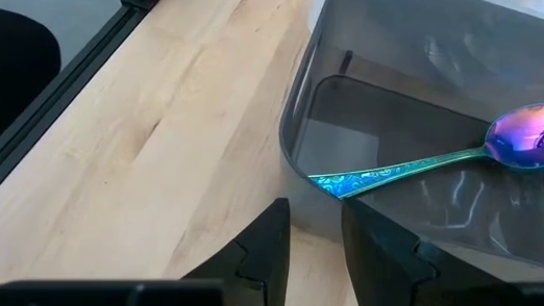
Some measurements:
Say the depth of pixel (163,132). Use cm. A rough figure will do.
About 21 cm.
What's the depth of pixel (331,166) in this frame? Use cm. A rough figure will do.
Looks like 21 cm.
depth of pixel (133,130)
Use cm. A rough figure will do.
It's roughly 21 cm from the lens.
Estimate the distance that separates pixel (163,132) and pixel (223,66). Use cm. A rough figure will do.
7 cm or so.
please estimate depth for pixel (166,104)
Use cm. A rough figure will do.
Around 22 cm.
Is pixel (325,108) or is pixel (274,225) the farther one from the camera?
Pixel (325,108), I'd say.
